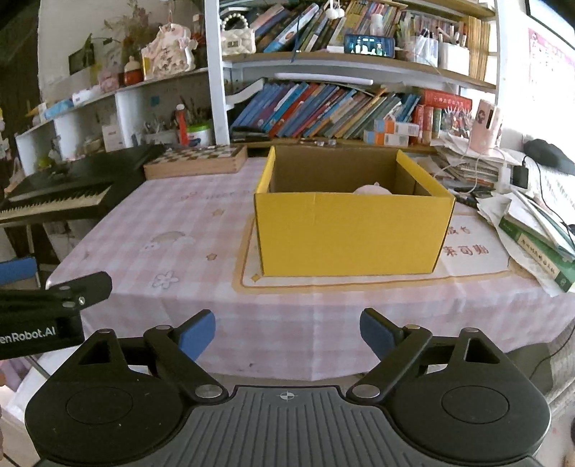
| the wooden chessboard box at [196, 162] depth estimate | 26 inches. |
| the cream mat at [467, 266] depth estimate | 14 inches. |
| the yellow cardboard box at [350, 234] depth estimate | 12 inches. |
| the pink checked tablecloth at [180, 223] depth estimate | 19 inches. |
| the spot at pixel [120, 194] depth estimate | 23 inches. |
